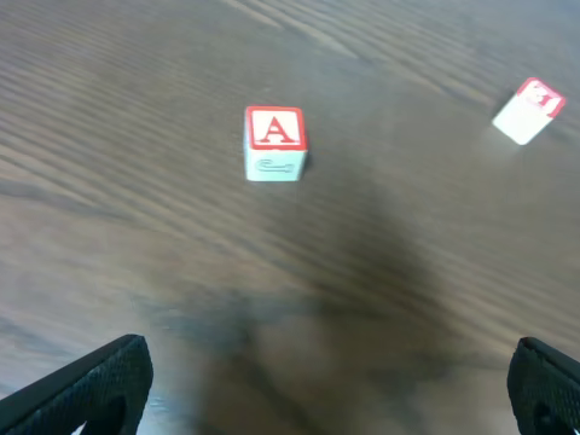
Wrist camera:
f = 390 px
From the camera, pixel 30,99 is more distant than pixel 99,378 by 15cm.
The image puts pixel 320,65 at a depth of 28cm.
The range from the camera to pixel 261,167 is 22cm.
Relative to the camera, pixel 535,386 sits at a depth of 8cm.
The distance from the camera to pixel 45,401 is 7cm.
